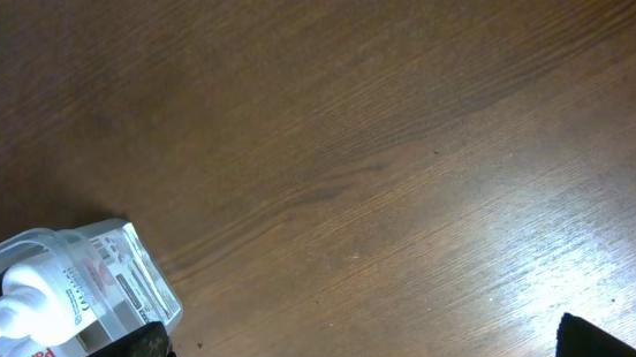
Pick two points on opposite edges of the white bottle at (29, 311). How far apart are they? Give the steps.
Real span ≈ 5.6 cm
Endpoints: (13, 266), (41, 343)
Apparent span = √((41 − 13)² + (343 − 266)²) = 82 px
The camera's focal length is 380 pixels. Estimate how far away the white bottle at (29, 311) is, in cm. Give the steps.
Depth = focal length × real span / apparent span = 380 × 5.6 / 82 = 26.0 cm
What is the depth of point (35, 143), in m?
0.326
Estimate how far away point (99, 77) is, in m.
0.315
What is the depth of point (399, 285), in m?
0.351
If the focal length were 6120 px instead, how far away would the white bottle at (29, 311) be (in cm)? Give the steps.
Depth = focal length × real span / apparent span = 6120 × 5.6 / 82 = 418.0 cm
